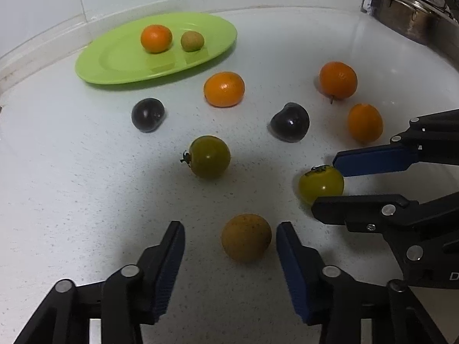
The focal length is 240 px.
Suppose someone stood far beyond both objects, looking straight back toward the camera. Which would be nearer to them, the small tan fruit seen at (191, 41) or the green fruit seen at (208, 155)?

the small tan fruit

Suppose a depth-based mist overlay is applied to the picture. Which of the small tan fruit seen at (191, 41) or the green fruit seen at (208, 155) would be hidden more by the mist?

the small tan fruit

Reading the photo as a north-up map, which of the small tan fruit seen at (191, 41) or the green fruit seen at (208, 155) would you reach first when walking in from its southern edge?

the green fruit

